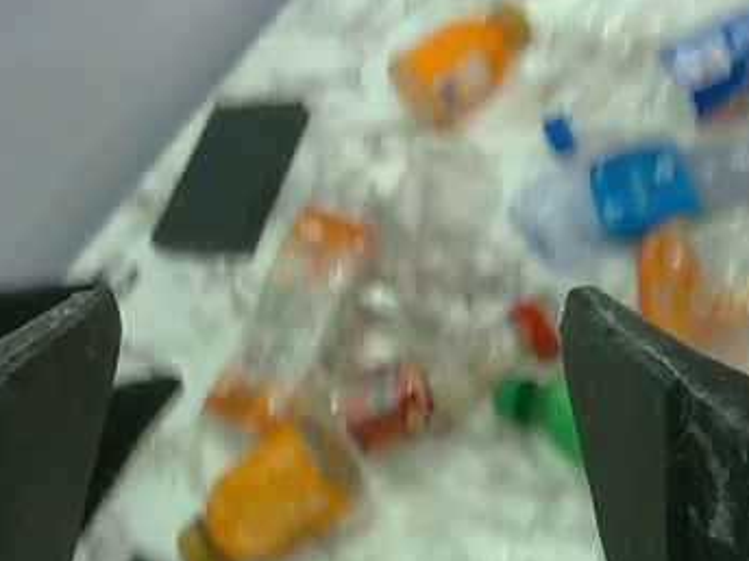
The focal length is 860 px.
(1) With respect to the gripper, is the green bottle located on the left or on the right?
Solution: Right
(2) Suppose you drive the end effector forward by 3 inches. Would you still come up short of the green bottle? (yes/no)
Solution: Yes
